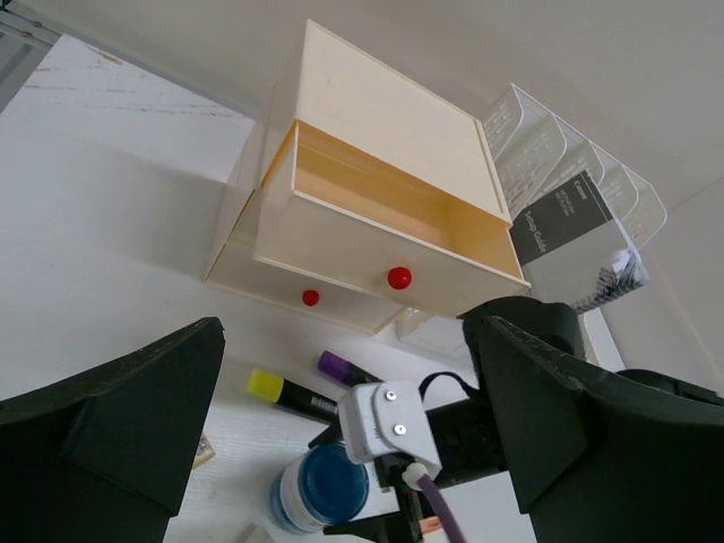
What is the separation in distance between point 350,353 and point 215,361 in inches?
16.07

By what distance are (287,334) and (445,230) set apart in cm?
21.3

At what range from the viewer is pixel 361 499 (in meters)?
0.36

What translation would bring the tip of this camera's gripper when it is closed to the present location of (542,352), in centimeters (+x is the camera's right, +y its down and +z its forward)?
(4.8, 0.2, -4.4)

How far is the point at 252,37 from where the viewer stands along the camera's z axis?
24.32 inches

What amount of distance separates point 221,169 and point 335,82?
10.43 inches

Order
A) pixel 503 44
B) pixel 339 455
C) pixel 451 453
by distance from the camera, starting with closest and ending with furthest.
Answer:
pixel 451 453 → pixel 339 455 → pixel 503 44

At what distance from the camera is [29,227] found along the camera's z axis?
1.366 feet

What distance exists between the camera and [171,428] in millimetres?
109

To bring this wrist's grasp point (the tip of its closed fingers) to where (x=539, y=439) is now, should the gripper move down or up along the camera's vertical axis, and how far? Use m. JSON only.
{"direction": "down", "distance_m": 0.020}

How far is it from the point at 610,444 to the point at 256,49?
692mm

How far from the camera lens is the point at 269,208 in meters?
0.33

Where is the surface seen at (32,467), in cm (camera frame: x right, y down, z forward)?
(-4.9, 2.8, 6.5)

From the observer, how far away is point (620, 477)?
0.216 feet

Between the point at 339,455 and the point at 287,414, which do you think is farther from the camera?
the point at 287,414

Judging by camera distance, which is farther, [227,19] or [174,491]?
[227,19]

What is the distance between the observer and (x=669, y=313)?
879mm

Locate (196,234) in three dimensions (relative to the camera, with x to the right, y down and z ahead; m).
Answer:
(-0.197, -0.050, 0.514)

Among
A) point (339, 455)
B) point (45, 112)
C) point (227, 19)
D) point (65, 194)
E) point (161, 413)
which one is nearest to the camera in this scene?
point (161, 413)

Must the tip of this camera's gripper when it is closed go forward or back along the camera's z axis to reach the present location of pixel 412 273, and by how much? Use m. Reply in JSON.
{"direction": "forward", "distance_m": 0.207}

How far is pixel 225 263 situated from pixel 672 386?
392 mm

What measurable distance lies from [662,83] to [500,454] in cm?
69.8

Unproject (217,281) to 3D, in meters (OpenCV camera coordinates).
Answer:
(-0.160, 0.004, 0.481)

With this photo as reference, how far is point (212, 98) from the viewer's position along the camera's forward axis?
661mm

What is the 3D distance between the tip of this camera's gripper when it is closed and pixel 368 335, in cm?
43.1

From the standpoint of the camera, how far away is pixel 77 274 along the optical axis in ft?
1.37

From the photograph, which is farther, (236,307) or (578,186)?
(578,186)
